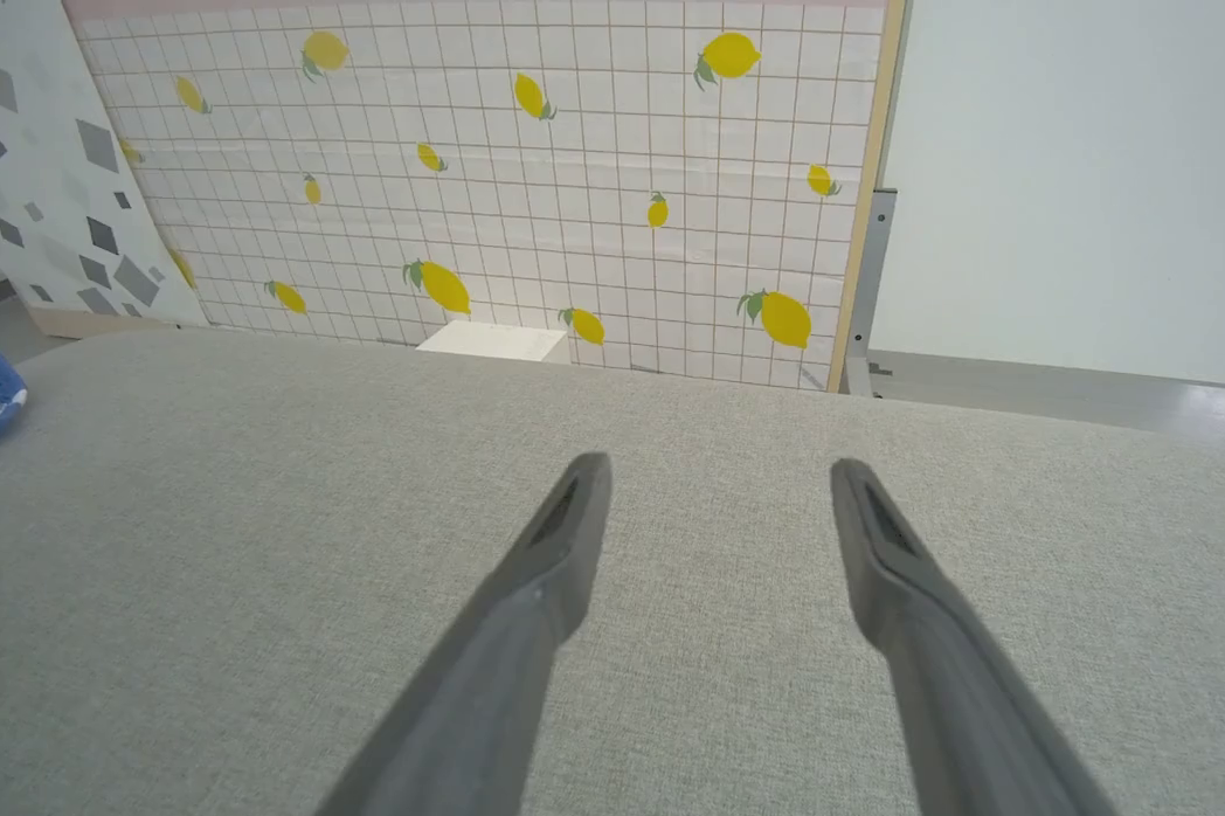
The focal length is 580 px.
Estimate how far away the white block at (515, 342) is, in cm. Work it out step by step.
True size ≈ 23.1 cm
Endpoints: (433, 335), (569, 347)
Size in the image = √((569 − 433)² + (347 − 335)²) = 137 px
Depth = focal length × true size / size in the image = 580 × 23.1 / 137 = 97.8 cm
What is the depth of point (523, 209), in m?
0.881
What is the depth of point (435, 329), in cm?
103.5
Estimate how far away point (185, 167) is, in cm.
94.2
